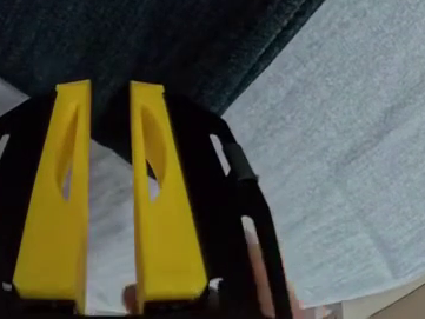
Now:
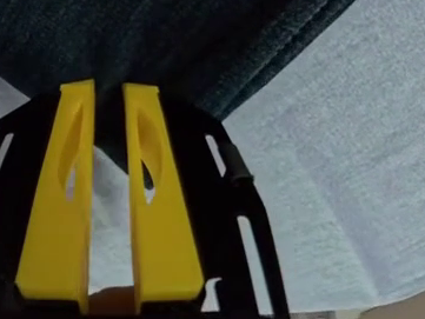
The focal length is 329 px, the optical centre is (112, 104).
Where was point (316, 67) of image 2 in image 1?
[314, 48]
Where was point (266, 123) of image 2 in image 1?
[269, 106]
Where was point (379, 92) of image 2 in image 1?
[375, 68]
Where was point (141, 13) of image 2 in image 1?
[148, 4]
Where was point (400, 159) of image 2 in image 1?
[401, 133]
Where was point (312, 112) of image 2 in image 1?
[314, 93]
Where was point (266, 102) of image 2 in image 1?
[270, 87]
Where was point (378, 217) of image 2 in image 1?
[385, 194]
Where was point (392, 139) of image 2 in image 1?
[391, 113]
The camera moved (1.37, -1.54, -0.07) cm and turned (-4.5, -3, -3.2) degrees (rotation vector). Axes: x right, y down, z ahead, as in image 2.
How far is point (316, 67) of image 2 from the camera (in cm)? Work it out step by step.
Same point in image 1: (314, 48)
Lens distortion: too large to triangulate
Estimated depth ≈ 13.6 cm
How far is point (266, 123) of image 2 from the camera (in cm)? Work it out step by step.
Same point in image 1: (269, 106)
Lens distortion: too large to triangulate
Estimated depth ≈ 15.6 cm
